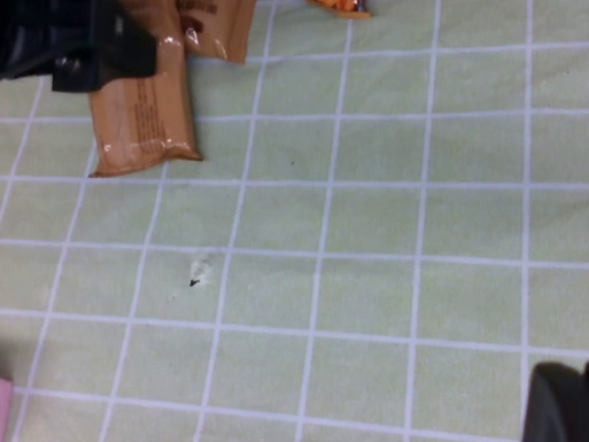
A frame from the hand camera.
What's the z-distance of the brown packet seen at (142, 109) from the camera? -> 38.9 centimetres
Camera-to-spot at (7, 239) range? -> 39.6 centimetres
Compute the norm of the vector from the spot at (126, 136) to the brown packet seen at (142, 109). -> 1.7 centimetres
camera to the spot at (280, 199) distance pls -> 36.3 centimetres
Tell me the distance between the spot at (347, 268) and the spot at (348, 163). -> 5.8 centimetres
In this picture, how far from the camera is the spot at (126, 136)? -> 38.7 centimetres
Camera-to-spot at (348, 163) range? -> 36.1 centimetres
